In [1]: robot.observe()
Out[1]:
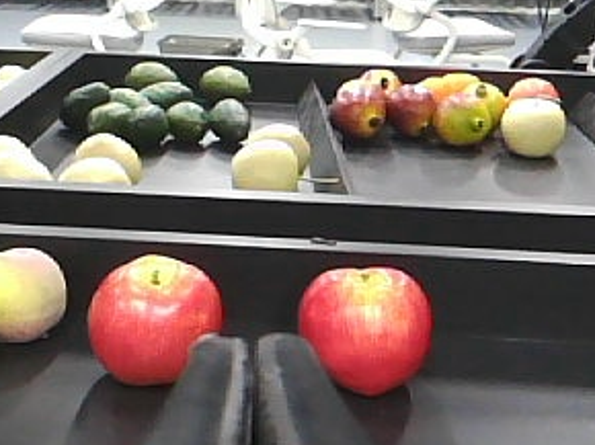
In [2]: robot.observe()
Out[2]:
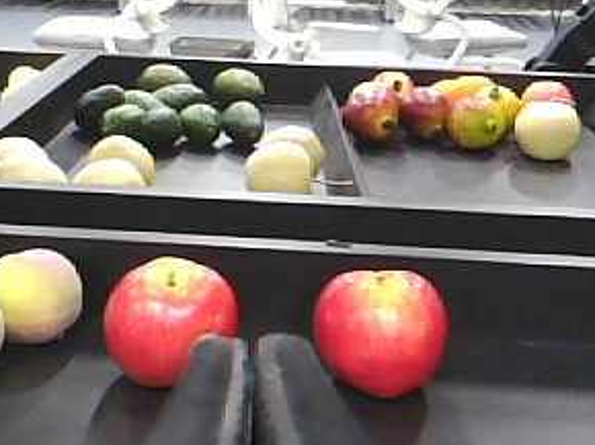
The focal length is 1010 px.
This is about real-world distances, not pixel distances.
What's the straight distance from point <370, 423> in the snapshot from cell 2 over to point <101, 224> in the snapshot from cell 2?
355 millimetres

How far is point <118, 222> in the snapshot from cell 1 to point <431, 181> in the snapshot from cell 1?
449 millimetres

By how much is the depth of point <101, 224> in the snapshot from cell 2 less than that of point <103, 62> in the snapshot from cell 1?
642 millimetres

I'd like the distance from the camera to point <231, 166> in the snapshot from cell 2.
1270 millimetres

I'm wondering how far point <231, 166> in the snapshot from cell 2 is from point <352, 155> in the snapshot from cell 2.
170 millimetres

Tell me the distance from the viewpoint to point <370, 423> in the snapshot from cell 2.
716 millimetres

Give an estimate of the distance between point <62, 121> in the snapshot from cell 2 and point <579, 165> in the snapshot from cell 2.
699 millimetres

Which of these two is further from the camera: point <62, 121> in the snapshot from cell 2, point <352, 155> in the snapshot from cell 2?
point <62, 121> in the snapshot from cell 2

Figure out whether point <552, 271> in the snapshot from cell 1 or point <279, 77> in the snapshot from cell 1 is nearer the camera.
point <552, 271> in the snapshot from cell 1

